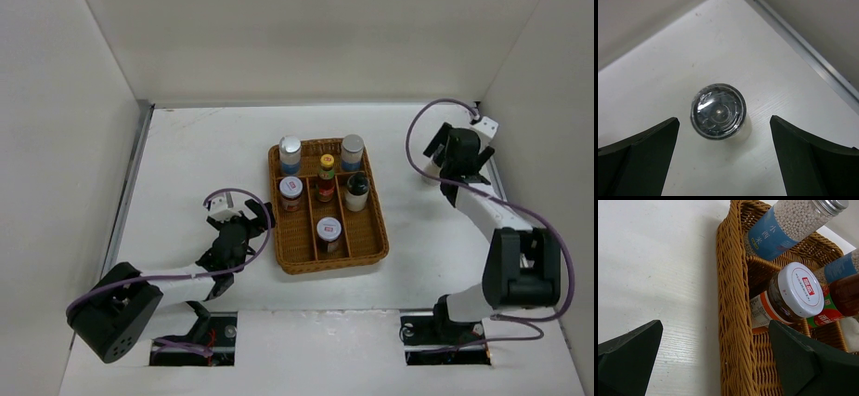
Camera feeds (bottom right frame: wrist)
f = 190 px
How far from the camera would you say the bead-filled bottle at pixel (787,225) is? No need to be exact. 230 millimetres
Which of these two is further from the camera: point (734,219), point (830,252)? Point (830,252)
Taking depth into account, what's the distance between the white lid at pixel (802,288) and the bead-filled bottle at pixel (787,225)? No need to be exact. 83 millimetres
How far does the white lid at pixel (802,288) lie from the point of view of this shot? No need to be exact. 198 millimetres
